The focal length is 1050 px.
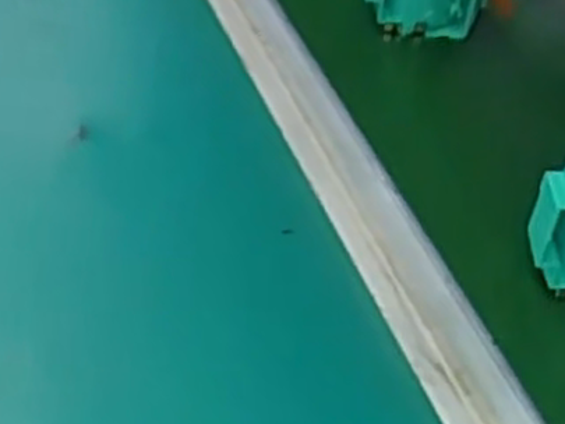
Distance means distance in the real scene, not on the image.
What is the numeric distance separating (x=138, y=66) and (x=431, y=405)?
0.236 metres

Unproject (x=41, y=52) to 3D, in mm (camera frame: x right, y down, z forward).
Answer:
(-127, -84, 547)

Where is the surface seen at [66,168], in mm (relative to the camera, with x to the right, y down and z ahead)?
(-106, -22, 511)

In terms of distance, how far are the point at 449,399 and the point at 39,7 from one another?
0.314 metres

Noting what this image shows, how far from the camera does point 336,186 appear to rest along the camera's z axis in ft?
1.652

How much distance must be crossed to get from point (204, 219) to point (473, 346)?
13.7 centimetres

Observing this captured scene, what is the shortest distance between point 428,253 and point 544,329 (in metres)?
0.062

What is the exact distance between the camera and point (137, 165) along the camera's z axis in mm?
512

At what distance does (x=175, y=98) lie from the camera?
0.529 meters

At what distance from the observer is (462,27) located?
62.9 cm

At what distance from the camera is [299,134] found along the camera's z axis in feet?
1.762

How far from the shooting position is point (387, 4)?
2.025 feet

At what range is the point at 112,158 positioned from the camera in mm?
514

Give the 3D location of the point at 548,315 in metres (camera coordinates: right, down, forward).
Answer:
(0.121, 0.047, 0.483)

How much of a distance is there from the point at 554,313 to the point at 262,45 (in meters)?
0.217

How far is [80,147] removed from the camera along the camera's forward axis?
1.699 feet

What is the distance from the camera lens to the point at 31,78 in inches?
21.01

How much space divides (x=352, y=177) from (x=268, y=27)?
0.429ft
